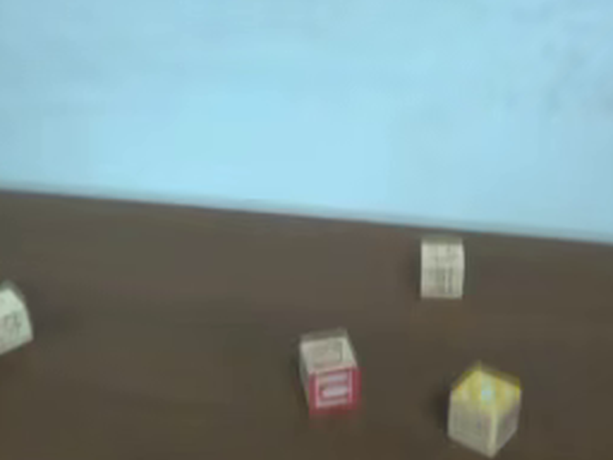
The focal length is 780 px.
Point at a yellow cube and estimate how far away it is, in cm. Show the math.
Location: (484, 398)
Edges: (468, 447), (499, 374)
Size in pixels = √((499 - 468)² + (447 - 374)²) = 79 px
Actual size ≈ 4.4 cm
Distance from the camera = focal length · actual size / size in pixels = 780 · 4.4 / 79 = 43.4 cm
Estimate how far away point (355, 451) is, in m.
0.441
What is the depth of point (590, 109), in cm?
58.7
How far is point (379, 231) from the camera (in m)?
0.663
